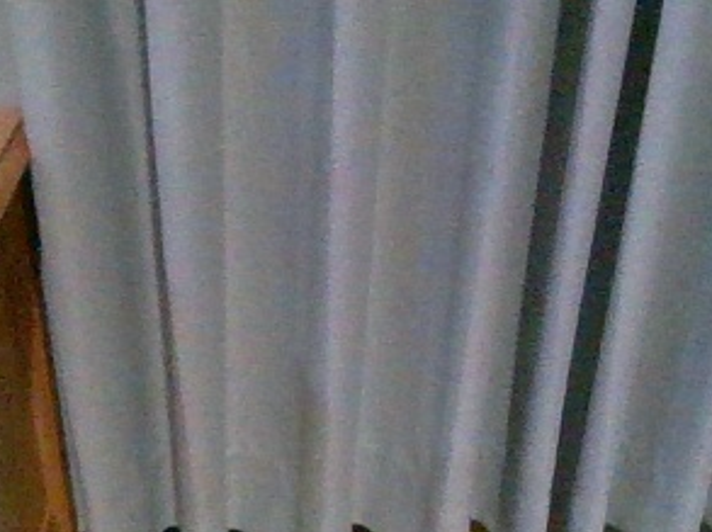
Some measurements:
depth of the spot at (x=691, y=222) (inches) ... 34.7
which farther the spot at (x=81, y=309) vs the spot at (x=475, y=455) ... spot at (x=475, y=455)
camera range to the spot at (x=173, y=363) (inches) ... 34.2
